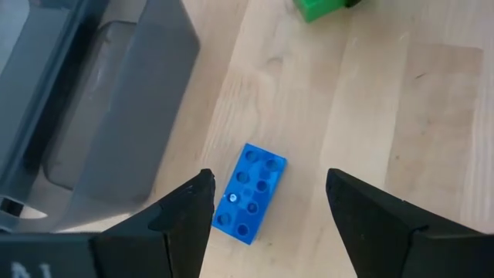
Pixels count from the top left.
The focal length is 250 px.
Q: How long does the blue eight-stud block measure from end to end?
A: 6.3 cm.
Q: How wide do my fingers need to spread to hold the blue eight-stud block?
A: 3.1 cm.
